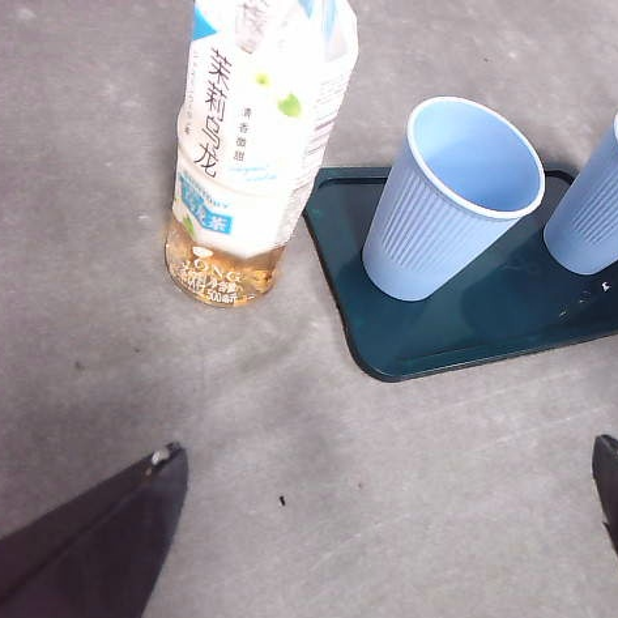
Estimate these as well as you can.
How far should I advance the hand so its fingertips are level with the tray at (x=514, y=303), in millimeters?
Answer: 295mm
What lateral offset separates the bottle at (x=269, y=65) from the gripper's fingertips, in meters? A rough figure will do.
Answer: 0.04m to the left
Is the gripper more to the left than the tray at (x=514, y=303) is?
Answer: yes
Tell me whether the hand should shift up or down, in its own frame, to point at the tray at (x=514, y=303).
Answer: down
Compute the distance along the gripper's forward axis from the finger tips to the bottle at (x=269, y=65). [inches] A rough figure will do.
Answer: 5in
